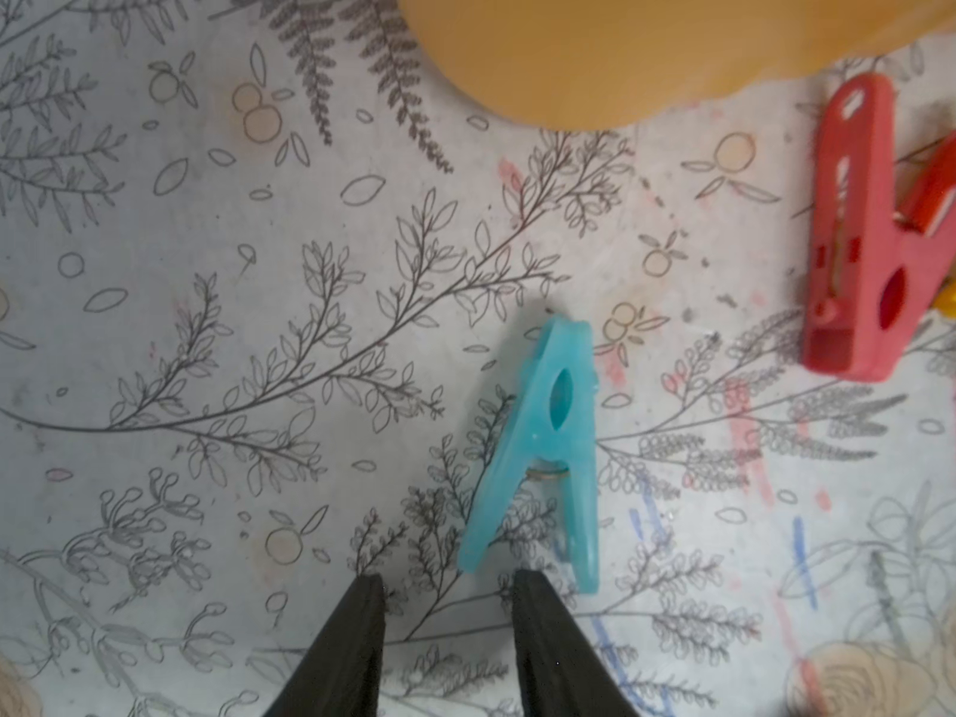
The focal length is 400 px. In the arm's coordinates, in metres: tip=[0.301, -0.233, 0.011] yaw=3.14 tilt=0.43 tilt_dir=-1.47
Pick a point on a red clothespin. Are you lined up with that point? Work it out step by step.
Red clothespin: at (884, 252)
Where the gripper would land: (440, 584)
Offset right in the image ≈ 0.085 m
Offset up in the image ≈ 0.069 m
Image right, in the arm's axes = (cos(yaw), sin(yaw)) = (cos(3.14), sin(3.14)) = (-1.000, 0.002)
Image up, in the arm's axes = (-sin(yaw), cos(yaw)) = (-0.002, -1.000)
Move = offset right * image right + offset up * image up = 0.085 * (-1.000, 0.002) + 0.069 * (-0.002, -1.000) = (-0.085, -0.069) m
Target = tip + move = (0.301, -0.233) + (-0.085, -0.069) = (0.216, -0.302) m
Length of the move = sqrt((-0.085)^2 + (-0.069)^2) = 0.109 m
Lined up (within 0.02 m)? 0.109 >= 0.02, so no
